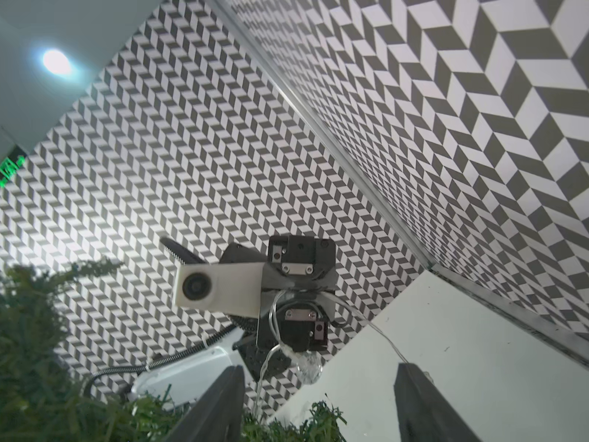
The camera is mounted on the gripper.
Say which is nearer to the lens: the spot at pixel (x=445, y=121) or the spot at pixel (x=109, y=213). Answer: The spot at pixel (x=445, y=121)
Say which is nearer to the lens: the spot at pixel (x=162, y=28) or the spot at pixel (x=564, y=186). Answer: The spot at pixel (x=564, y=186)
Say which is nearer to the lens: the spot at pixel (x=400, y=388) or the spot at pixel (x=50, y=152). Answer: The spot at pixel (x=400, y=388)
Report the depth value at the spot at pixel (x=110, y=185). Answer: 68.2 cm
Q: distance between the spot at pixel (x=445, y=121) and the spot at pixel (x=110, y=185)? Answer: 78.1 cm
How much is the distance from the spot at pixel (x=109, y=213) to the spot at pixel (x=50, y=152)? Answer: 20.4 cm
